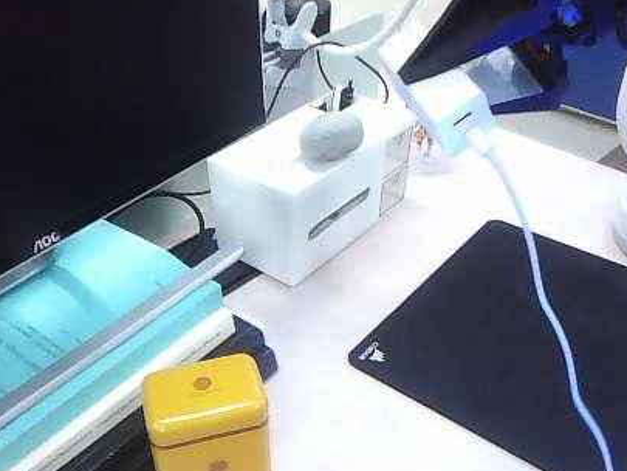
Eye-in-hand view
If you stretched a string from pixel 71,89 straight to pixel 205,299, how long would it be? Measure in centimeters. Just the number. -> 21.4
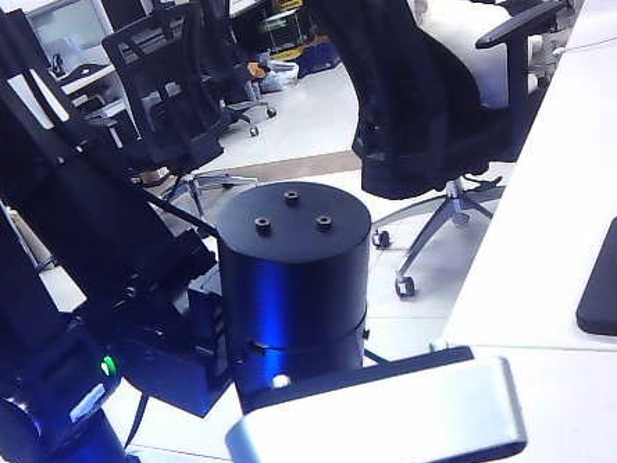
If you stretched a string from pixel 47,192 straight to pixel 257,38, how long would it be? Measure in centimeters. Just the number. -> 498.7
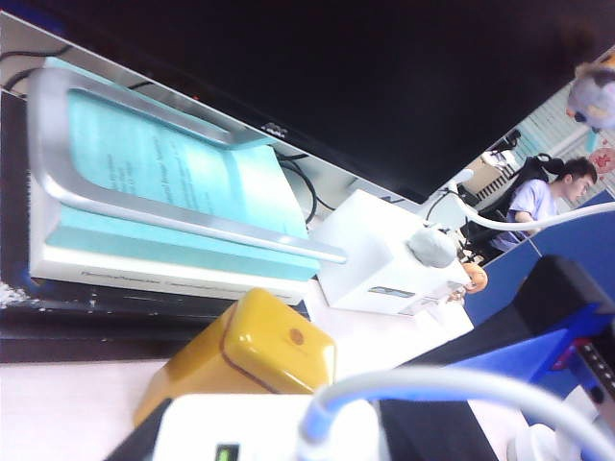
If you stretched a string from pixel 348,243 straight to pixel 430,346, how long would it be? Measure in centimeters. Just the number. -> 27.9
